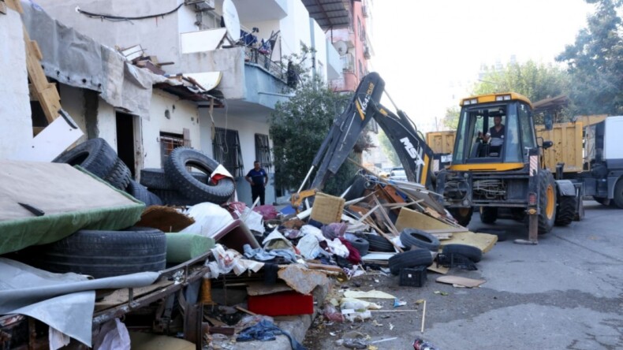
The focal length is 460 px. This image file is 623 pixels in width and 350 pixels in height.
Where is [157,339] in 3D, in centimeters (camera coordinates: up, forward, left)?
(-123, 341, 115)

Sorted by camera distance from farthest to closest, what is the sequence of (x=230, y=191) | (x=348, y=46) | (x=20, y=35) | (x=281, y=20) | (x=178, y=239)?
1. (x=348, y=46)
2. (x=281, y=20)
3. (x=230, y=191)
4. (x=20, y=35)
5. (x=178, y=239)

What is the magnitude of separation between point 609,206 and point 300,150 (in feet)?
35.2

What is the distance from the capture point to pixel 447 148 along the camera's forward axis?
45.1 feet

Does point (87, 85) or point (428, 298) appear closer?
point (428, 298)

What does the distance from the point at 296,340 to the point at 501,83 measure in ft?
100

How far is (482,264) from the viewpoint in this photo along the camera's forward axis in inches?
295

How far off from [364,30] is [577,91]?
2156cm

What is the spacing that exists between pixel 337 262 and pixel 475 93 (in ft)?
122

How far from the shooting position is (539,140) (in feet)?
37.0

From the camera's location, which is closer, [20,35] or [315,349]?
[315,349]

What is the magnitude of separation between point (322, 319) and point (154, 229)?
232cm

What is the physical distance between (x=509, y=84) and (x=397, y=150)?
2198 cm

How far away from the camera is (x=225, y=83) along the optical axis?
11.5 metres

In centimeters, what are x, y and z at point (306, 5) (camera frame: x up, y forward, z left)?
(922, 2470, 28)

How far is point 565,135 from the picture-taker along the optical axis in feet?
39.9

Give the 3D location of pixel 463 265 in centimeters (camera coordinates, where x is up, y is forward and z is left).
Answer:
(-144, 725, -242)

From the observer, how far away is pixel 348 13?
90.3ft

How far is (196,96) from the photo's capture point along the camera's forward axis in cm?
1065

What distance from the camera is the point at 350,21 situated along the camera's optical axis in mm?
29203

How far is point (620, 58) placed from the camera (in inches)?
810

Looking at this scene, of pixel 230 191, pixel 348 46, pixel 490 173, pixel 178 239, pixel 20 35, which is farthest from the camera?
pixel 348 46

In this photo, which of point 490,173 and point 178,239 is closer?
point 178,239
